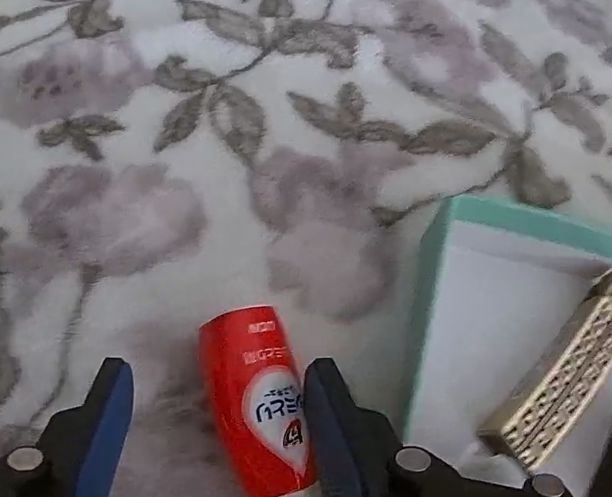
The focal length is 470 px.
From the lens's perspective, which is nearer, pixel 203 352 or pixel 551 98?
pixel 203 352

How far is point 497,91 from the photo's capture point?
0.197m

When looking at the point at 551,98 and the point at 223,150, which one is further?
the point at 551,98

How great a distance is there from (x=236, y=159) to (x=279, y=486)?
0.112 m

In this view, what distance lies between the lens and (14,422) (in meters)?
0.124

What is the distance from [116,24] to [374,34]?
4.80 inches

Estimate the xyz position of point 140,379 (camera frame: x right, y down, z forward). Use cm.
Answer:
(-5.0, 4.1, 13.6)

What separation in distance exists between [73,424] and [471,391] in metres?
0.118

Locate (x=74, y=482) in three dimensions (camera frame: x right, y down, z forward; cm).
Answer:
(-3.8, 4.1, 6.7)

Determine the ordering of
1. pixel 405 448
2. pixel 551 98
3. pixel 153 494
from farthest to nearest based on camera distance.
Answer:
pixel 551 98, pixel 153 494, pixel 405 448

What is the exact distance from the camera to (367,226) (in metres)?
0.164

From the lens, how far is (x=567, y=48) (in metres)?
0.221

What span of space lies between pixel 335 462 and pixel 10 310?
119 mm

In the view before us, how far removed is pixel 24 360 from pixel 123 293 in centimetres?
4.1

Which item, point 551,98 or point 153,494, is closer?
point 153,494

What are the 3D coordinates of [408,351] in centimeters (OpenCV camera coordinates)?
(3.3, 3.2, 14.4)

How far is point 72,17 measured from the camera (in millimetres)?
194

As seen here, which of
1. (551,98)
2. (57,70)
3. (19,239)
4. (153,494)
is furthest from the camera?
(551,98)

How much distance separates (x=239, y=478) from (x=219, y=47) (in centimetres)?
16.9

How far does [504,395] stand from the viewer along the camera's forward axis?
0.470 feet

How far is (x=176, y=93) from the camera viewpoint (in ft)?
0.587

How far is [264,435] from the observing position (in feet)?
0.379

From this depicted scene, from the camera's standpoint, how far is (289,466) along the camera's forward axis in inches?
4.51
